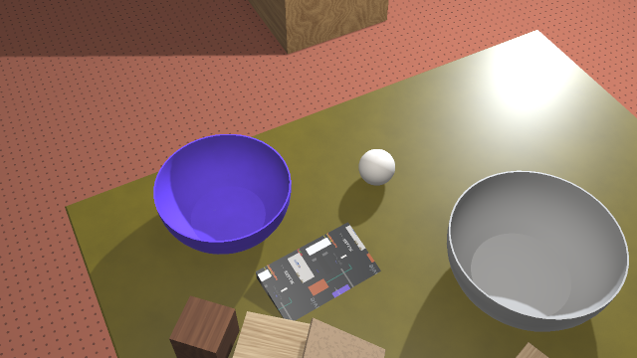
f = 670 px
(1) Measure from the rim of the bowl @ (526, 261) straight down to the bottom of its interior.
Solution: about 0.064 m
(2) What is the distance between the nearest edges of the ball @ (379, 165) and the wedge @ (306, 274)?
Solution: about 0.056 m
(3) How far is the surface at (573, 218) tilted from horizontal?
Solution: about 66°
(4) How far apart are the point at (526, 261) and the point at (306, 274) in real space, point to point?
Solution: about 0.222 m
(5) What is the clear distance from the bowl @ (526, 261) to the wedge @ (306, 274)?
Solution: about 0.071 m
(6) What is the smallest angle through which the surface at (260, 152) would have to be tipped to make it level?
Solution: about 80°
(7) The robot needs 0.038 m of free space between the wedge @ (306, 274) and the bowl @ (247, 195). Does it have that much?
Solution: no
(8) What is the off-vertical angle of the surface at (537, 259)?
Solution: about 90°
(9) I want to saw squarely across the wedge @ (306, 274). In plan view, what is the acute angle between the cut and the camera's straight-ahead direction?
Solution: about 33°
